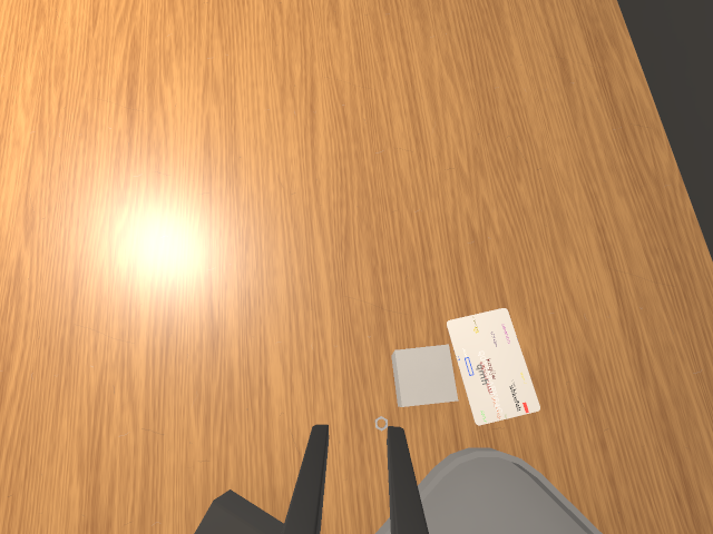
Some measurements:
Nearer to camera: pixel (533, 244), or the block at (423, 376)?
the block at (423, 376)
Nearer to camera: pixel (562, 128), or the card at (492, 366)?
the card at (492, 366)
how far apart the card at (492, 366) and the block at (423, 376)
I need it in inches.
3 in
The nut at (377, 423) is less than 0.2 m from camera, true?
no
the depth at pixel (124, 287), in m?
0.38 m
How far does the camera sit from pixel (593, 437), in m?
0.34 m
